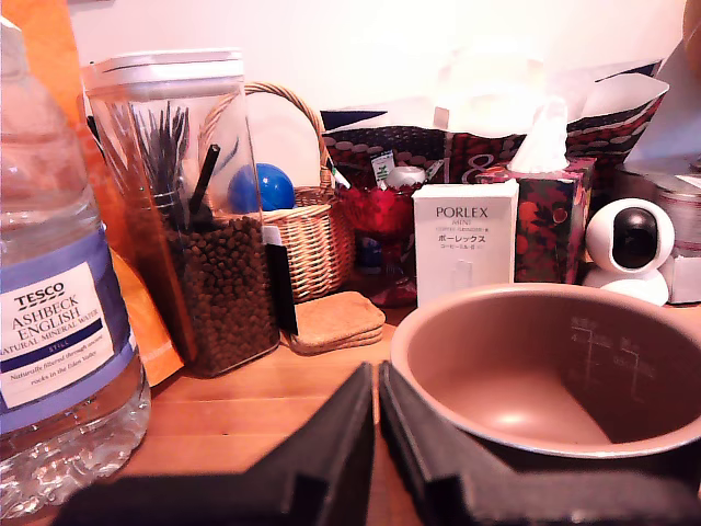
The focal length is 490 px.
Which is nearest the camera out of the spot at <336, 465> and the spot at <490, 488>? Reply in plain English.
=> That would be the spot at <490, 488>.
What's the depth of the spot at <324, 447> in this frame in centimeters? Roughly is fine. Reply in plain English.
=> Maybe 9 cm.
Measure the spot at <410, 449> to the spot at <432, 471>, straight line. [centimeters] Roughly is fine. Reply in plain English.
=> 1 cm
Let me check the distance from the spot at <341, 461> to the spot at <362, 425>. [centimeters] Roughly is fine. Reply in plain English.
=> approx 2 cm
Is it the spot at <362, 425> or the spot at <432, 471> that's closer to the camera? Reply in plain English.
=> Looks like the spot at <432, 471>.
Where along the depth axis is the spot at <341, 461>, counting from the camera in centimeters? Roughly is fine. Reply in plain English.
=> It's roughly 8 cm from the lens.
